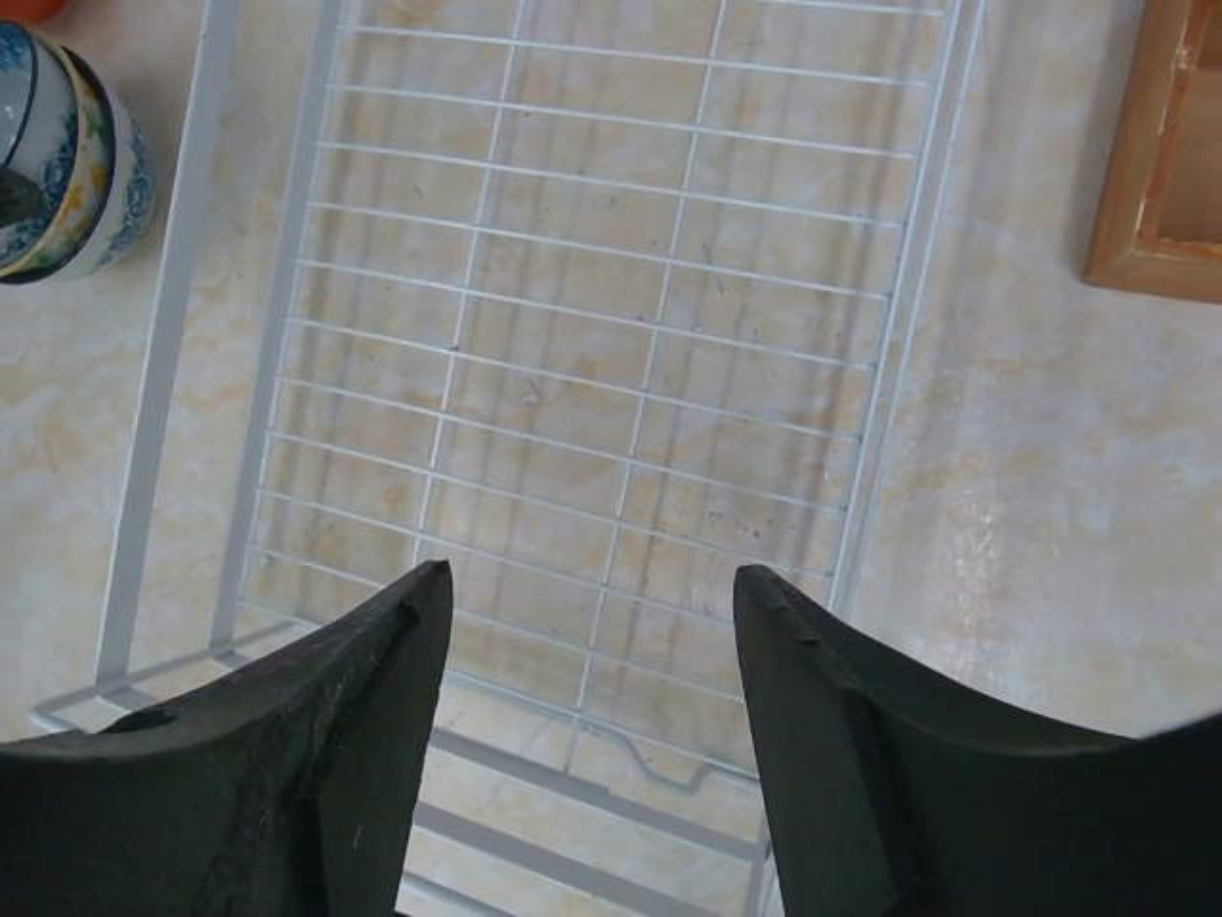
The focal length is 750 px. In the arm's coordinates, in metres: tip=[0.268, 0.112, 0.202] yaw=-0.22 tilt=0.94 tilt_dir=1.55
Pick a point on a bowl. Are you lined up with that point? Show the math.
Bowl: pixel (44, 125)
Where the gripper would land if lowered straight down: (711, 526)
Gap right in the image: about -0.275 m
Gap up in the image: about 0.172 m
Image right, in the arm's axes = (cos(yaw), sin(yaw)) = (cos(-0.22), sin(-0.22)) = (0.976, -0.218)
Image up, in the arm's axes = (-sin(yaw), cos(yaw)) = (0.218, 0.976)
Move = gap right * image right + gap up * image up = -0.275 * (0.976, -0.218) + 0.172 * (0.218, 0.976) = (-0.231, 0.228) m
New position = tip + move = (0.268, 0.112) + (-0.231, 0.228) = (0.037, 0.340) m
Length of the move = sqrt((-0.231)^2 + 0.228^2) = 0.325 m
Lined up (within 0.02 m)? 0.325 >= 0.02, so no
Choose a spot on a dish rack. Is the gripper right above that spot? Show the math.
Dish rack: pixel (600, 272)
Where the gripper would land if lowered straight down: (711, 526)
Gap right in the image: about -0.050 m
Gap up in the image: about 0.117 m
Image right, in the arm's axes = (cos(yaw), sin(yaw)) = (cos(-0.22), sin(-0.22)) = (0.976, -0.218)
Image up, in the arm's axes = (-sin(yaw), cos(yaw)) = (0.218, 0.976)
Move = gap right * image right + gap up * image up = -0.050 * (0.976, -0.218) + 0.117 * (0.218, 0.976) = (-0.023, 0.125) m
New position = tip + move = (0.268, 0.112) + (-0.023, 0.125) = (0.245, 0.237) m
Length of the move = sqrt((-0.023)^2 + 0.125^2) = 0.127 m
Lined up (within 0.02 m)? 0.127 >= 0.02, so no
